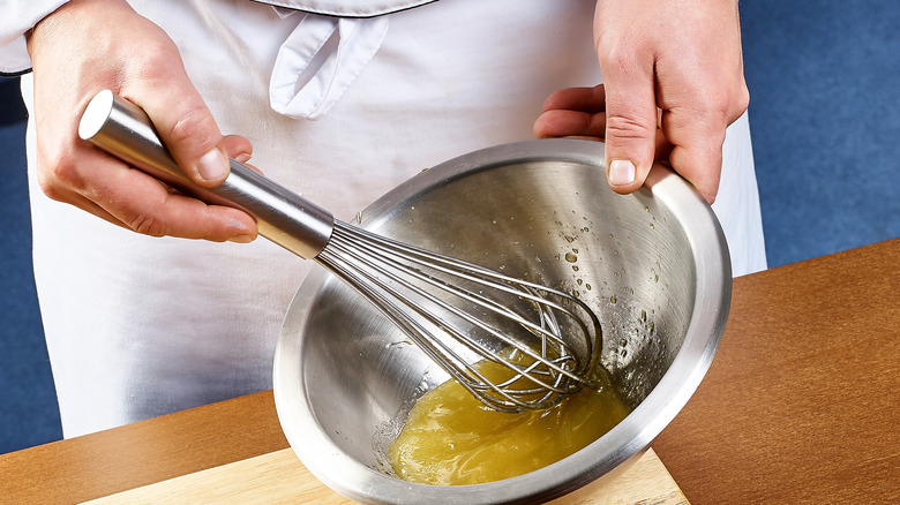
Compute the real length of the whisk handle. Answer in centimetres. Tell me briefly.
About 12.5 cm.
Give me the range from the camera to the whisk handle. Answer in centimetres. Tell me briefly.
60.2 cm or so.
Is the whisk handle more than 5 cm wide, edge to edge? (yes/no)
No.
